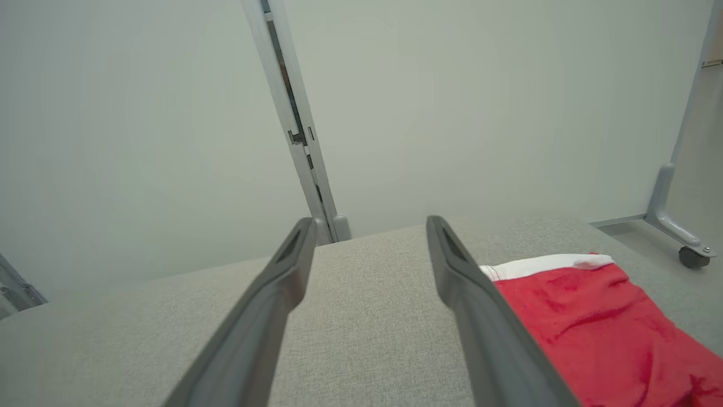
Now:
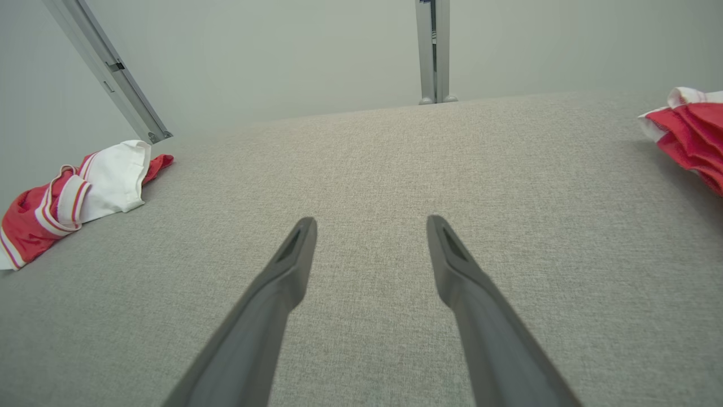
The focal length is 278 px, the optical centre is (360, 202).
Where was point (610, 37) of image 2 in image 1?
[455, 157]
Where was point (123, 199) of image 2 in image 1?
out of view
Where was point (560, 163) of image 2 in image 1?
[395, 349]
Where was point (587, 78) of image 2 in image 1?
[447, 189]
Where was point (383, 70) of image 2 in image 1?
[270, 200]
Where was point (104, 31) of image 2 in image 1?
out of view
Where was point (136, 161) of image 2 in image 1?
out of view
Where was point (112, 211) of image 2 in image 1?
out of view
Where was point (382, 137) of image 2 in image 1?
hidden
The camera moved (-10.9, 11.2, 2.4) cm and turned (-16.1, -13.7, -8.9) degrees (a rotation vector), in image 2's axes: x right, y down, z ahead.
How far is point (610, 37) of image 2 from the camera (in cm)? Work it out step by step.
In image 1: (455, 157)
Lens distortion: too large to triangulate
Depth ~ 59.9 cm
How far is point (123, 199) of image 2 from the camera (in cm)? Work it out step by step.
In image 1: out of view, so can't triangulate
Depth ~ 35.8 cm
